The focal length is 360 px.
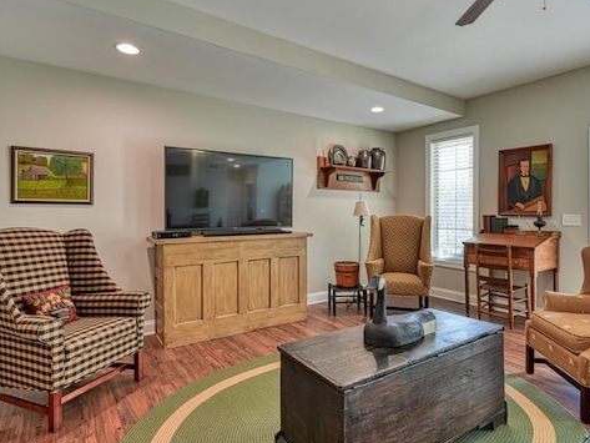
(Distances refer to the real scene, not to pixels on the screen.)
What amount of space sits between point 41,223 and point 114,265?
0.65m

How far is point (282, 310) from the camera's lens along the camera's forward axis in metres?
3.85

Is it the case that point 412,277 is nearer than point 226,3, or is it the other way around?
point 226,3

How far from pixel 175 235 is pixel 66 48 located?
164 centimetres

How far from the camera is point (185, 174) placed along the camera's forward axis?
11.5 ft

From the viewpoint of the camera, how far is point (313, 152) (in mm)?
4624

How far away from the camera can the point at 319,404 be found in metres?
1.47

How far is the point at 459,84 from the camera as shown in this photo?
387cm

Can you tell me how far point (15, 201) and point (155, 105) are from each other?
4.63 ft

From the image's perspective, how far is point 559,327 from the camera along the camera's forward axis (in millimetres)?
2218

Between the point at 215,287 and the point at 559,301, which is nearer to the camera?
the point at 559,301

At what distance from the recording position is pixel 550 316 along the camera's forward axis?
2390 millimetres

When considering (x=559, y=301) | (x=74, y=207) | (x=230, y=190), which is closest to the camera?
(x=559, y=301)

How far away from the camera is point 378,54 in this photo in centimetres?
315

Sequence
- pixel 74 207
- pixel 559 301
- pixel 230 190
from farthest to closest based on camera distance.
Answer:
pixel 230 190 > pixel 74 207 > pixel 559 301

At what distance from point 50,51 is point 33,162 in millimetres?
877

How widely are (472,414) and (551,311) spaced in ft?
4.19

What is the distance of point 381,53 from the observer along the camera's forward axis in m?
3.12

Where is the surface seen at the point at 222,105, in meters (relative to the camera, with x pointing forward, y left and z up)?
(3.95, 0.78, 1.26)

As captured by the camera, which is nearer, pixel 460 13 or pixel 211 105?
pixel 460 13

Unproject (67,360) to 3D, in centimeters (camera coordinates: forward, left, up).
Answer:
(211, 126, -77)

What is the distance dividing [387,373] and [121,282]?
2.79 meters

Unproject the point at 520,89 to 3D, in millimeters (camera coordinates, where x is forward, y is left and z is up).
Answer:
(3881, -2541, 1486)
